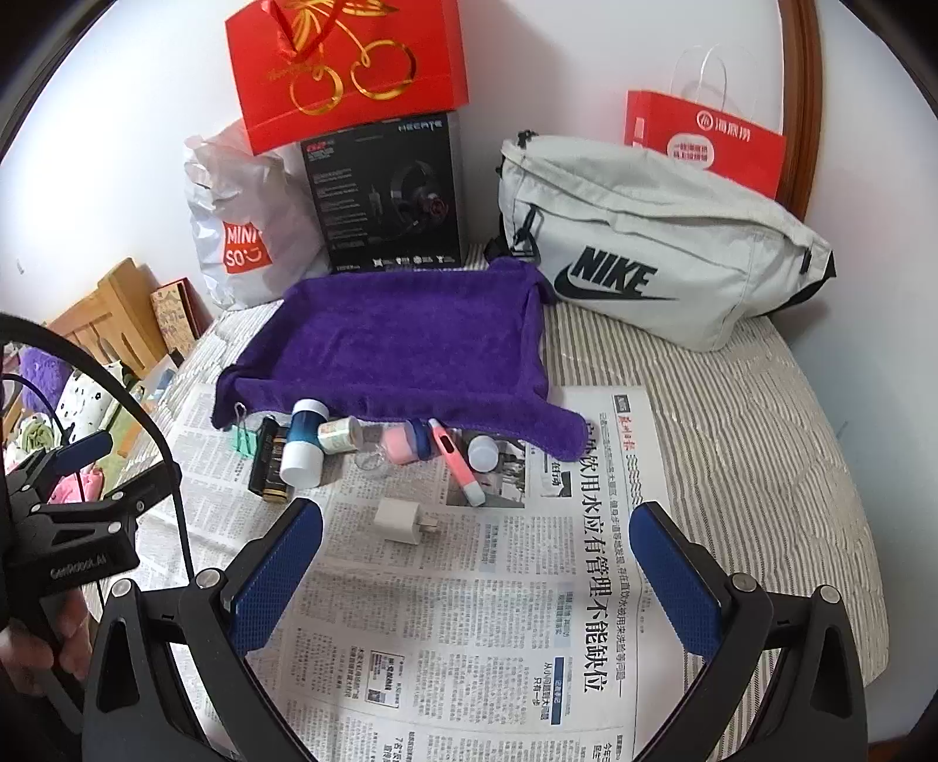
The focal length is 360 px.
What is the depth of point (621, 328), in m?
0.398
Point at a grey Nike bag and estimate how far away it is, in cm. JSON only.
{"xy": [657, 253], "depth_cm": 31.5}
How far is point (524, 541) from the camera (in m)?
0.244
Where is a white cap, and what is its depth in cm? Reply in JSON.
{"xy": [484, 453], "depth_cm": 27.5}
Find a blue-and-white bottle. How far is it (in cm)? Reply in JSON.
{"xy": [301, 440], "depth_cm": 27.9}
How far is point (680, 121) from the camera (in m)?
0.299
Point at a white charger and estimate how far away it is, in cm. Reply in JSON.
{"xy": [402, 521], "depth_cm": 23.5}
